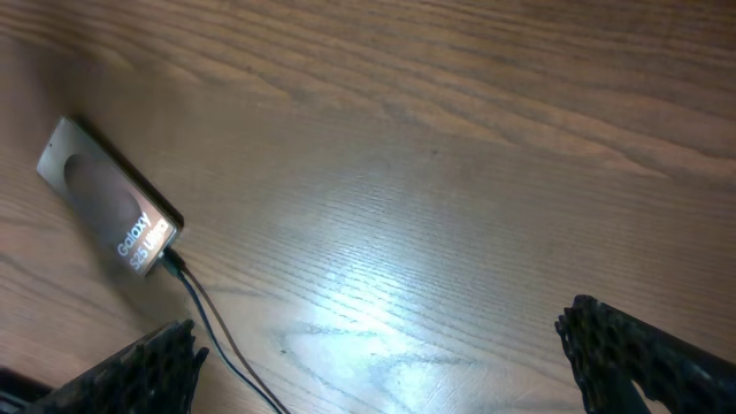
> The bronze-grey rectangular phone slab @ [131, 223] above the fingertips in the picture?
yes
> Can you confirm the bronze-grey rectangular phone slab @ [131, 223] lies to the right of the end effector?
no
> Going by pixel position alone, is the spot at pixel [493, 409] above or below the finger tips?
below
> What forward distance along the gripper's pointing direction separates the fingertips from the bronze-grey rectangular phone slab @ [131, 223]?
around 24.9 cm
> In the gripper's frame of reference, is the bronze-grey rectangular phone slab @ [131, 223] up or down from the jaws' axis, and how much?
9.6 cm down
